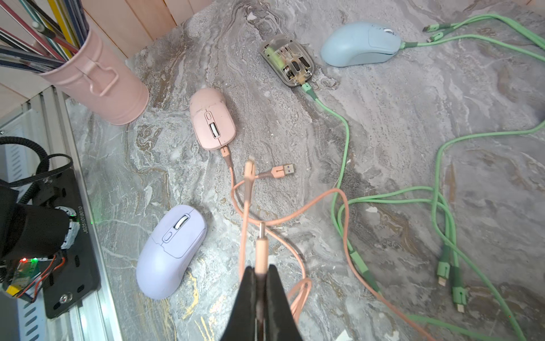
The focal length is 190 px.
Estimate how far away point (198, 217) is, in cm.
24.3
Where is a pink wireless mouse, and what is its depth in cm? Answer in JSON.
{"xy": [213, 122], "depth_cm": 27.1}
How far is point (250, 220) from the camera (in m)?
0.25
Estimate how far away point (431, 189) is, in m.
0.23
